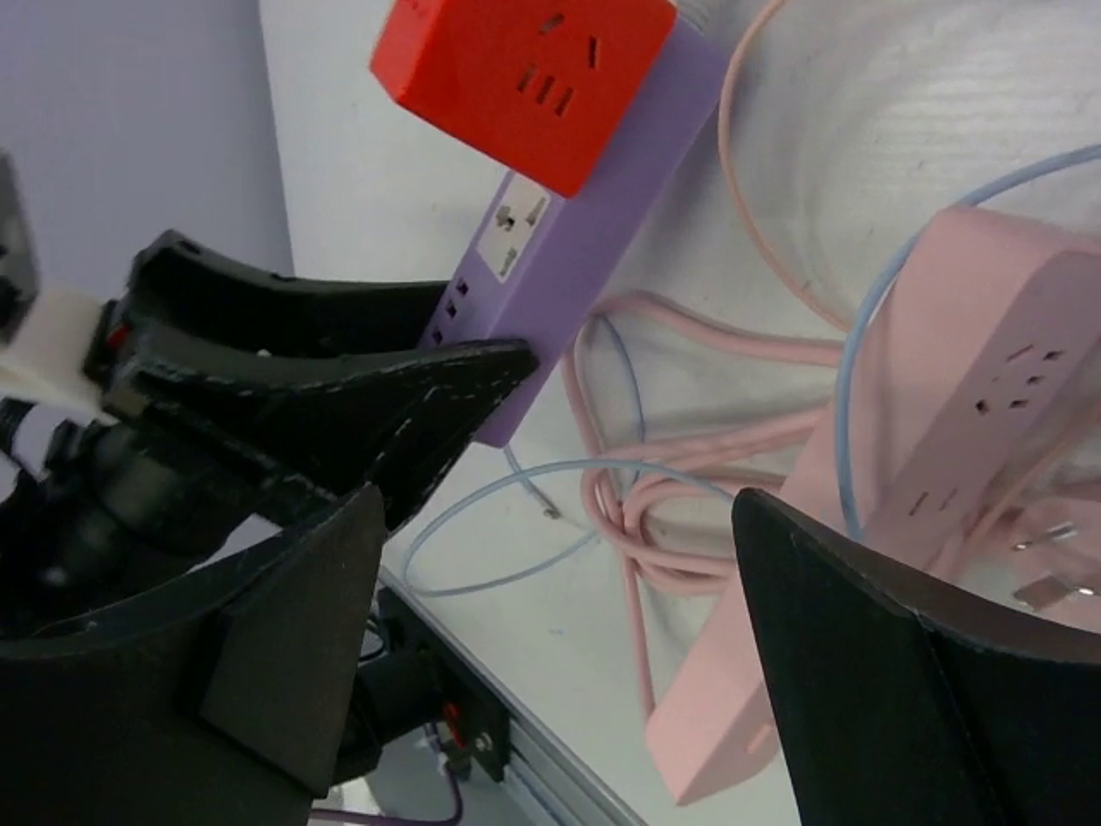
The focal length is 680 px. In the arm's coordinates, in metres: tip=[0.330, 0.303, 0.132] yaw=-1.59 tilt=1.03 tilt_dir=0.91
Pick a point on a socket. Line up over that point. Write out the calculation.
Socket: at (537, 265)
Spot straight below the gripper: (864, 404)
Error right in the image ≈ -0.075 m
Error up in the image ≈ 0.042 m
Image right, in the arm's axes = (cos(yaw), sin(yaw)) = (cos(-1.59), sin(-1.59)) = (-0.019, -1.000)
Image up, in the arm's axes = (-sin(yaw), cos(yaw)) = (1.000, -0.019)
Move = error right × image right + error up × image up = -0.075 × (-0.019, -1.000) + 0.042 × (1.000, -0.019) = (0.043, 0.074) m
Goal = tip + move = (0.330, 0.303) + (0.043, 0.074) = (0.373, 0.377) m
Distance to move = √(0.043² + 0.074²) = 0.086 m
Lined up to begin with (within 0.02 m)? 0.086 ≥ 0.02, so no
